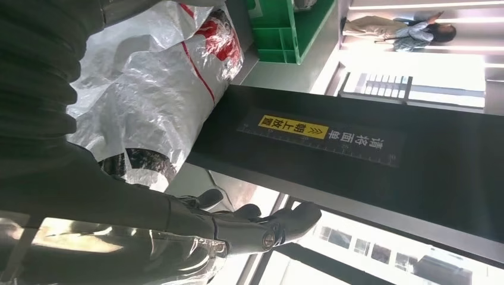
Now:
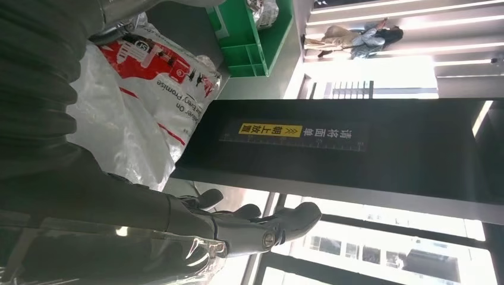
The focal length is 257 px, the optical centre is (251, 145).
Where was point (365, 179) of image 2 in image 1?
[391, 199]
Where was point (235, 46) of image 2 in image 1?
[267, 27]
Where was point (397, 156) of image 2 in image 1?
[434, 178]
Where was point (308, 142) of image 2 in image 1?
[332, 147]
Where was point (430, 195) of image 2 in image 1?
[466, 231]
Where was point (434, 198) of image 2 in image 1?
[471, 236]
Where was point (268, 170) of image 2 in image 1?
[284, 171]
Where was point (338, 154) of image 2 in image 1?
[364, 165]
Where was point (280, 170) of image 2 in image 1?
[297, 173]
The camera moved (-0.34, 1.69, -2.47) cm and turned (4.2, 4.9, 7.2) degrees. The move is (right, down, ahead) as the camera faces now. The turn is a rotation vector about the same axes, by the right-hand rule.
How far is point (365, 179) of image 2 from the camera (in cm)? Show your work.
In image 1: (391, 199)
Lens distortion: small
Without the rotation = (391, 199) rotated by (-4.2, -4.9, -7.2) degrees = (372, 200)
Shift in y = 200 − 179 = 21 px
Pixels from centre = 200 − 145 = 55 px
Depth = (focal length × move down − pixels from centre × move ahead) ÷ shift = (257 × 1.69 − 55 × (-2.47)) ÷ 21 = (434.33 − (-135.85)) ÷ 21 = 570.18 ÷ 21 = 27.2 cm
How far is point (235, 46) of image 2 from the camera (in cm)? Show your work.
In image 1: (267, 27)
Lens distortion: small
Without the rotation = (267, 27) rotated by (-4.2, -4.9, -7.2) degrees = (232, 49)
Shift in x = 232 − 235 = -3 px, too small to triangulate
Depth ≈ 54.3 cm
